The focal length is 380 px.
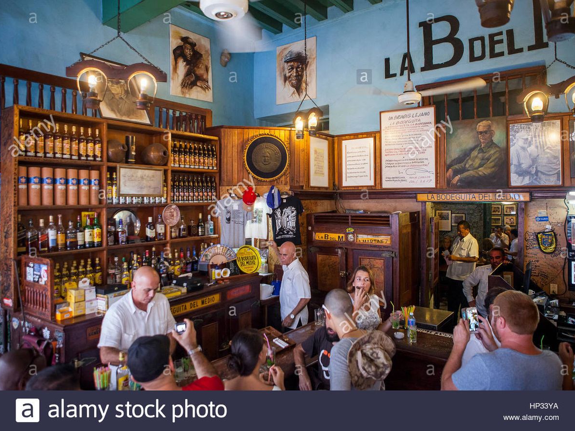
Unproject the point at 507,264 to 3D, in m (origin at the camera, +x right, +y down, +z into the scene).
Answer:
(3.14, 0.69, 5.45)

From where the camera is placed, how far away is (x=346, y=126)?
23.7 feet

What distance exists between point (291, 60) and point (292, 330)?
5.90 metres

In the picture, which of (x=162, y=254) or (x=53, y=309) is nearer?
(x=53, y=309)

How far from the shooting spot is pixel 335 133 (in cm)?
737

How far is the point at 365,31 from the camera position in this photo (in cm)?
702

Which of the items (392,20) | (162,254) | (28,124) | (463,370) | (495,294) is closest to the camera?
(463,370)

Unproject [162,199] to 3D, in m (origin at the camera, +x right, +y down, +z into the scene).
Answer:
(-1.70, -0.22, 5.21)

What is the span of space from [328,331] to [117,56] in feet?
17.1

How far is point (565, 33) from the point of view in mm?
2021

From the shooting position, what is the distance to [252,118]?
8301 millimetres

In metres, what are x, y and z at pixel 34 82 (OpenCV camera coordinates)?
(-3.07, -1.61, 4.66)

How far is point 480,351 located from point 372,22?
6221mm

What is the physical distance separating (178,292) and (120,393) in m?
2.46

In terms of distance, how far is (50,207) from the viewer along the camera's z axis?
4.08m

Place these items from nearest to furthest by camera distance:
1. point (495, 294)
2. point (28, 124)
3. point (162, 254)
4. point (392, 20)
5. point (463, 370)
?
1. point (463, 370)
2. point (495, 294)
3. point (28, 124)
4. point (162, 254)
5. point (392, 20)

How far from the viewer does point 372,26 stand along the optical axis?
6929 millimetres

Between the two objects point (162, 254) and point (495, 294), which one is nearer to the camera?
point (495, 294)

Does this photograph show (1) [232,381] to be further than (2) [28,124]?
No

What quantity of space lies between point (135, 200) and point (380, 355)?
12.5 feet

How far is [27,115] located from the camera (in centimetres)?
402

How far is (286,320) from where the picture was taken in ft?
15.0

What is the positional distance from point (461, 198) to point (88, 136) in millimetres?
5236
